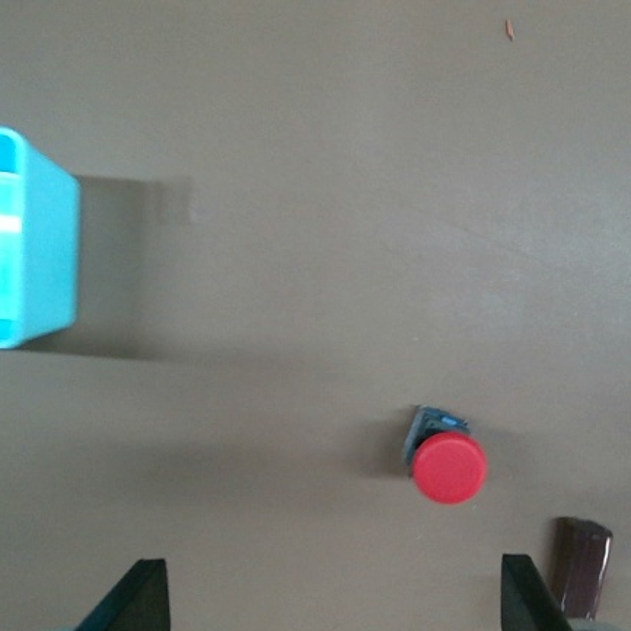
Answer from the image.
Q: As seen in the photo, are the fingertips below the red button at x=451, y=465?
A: yes
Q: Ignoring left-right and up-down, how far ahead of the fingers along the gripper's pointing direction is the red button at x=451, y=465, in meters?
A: 0.143 meters
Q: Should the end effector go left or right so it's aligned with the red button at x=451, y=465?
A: right
